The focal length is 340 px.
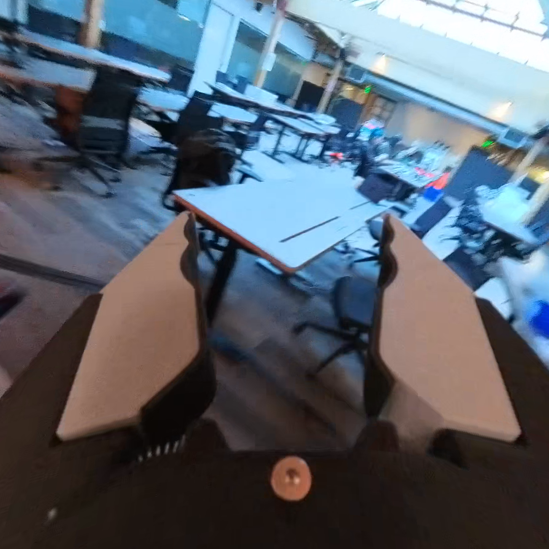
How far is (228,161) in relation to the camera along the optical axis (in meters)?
2.157

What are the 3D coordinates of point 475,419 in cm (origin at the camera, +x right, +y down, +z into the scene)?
(3.7, 2.6, 6.3)

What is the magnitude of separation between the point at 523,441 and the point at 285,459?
1.63 inches

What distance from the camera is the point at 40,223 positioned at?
2353 mm

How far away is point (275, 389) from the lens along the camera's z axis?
189.8 centimetres

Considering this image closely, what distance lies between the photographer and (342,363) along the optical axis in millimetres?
2270

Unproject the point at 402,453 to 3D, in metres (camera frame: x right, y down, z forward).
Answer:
(0.020, 0.027, 0.055)

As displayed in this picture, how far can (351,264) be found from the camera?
11.883 feet

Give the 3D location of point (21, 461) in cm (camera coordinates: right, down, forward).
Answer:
(-4.1, 3.0, 6.0)

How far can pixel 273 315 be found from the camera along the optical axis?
242.1 centimetres

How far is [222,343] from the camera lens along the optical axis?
6.574ft

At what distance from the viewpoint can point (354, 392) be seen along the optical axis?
208.5cm

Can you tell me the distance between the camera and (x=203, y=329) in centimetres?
8.2
